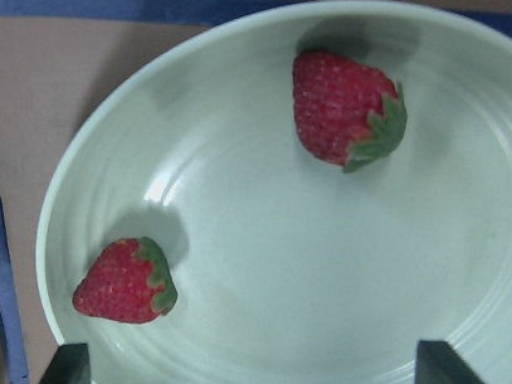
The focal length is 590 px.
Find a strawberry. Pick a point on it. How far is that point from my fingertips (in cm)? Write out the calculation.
Where the fingertips would meet: pixel (252, 356), depth: about 15.9 cm
Strawberry: pixel (349, 107), depth: about 16.5 cm
Forward = object depth - fingertip depth = 16.5 - 15.9 = 0.6 cm
Right of the fingertips: about 2.8 cm
Down from the fingertips: about -6.8 cm
Straight-line distance = sqrt(forward^2 + right^2 + down^2) = sqrt(0.6^2 + 2.8^2 + (-6.8)^2) = 7.4 cm
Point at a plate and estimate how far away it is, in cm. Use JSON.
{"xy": [313, 271], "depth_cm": 22.6}
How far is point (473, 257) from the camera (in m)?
0.22
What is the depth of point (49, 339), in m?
0.26
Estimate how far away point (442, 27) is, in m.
0.16
